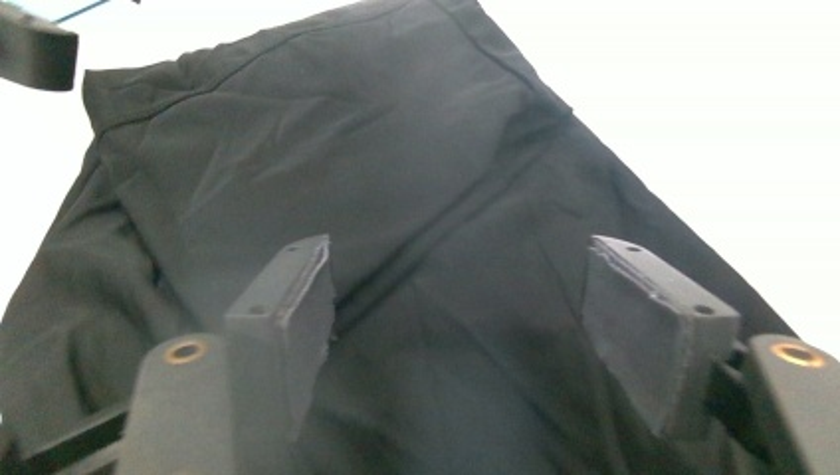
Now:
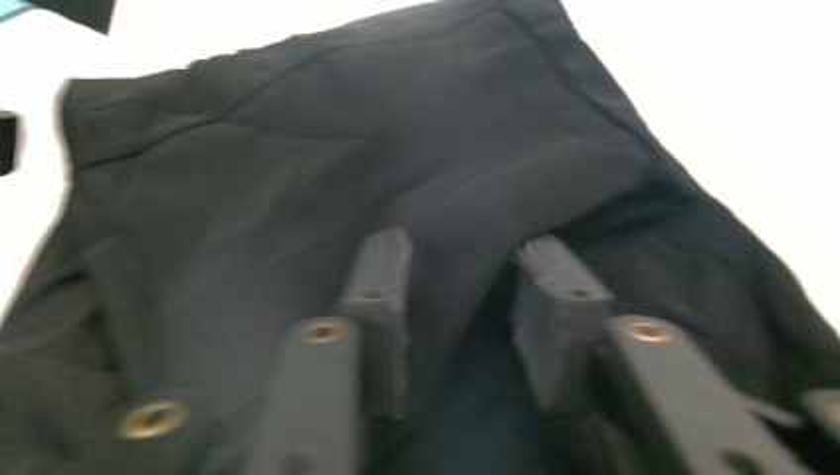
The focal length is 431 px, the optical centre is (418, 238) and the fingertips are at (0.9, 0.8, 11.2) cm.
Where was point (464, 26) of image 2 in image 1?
[396, 11]
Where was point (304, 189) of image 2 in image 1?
[283, 133]
